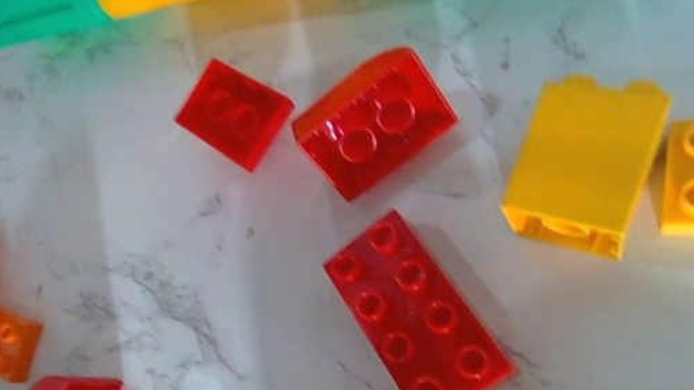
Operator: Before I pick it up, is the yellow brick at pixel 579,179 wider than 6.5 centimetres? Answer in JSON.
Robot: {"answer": false}
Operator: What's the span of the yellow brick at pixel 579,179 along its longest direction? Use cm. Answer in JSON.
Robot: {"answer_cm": 4.8}
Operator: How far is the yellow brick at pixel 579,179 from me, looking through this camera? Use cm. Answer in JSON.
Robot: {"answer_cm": 14.2}
